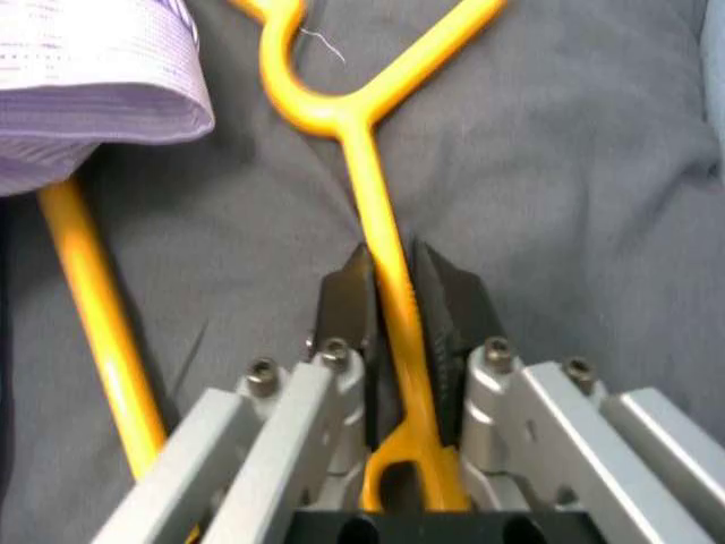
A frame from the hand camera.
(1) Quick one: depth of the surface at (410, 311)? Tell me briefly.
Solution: Somewhere near 13.1 centimetres.
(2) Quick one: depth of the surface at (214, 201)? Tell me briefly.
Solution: Around 15.9 centimetres.
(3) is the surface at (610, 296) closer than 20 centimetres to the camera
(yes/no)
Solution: Yes.
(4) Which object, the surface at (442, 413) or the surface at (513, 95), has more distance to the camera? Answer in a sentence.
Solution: The surface at (513, 95) is farther.
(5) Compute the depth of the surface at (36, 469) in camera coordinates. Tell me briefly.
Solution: 13.5 centimetres from the camera.
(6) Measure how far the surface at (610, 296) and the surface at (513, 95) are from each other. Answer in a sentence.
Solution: I get 7.5 centimetres.
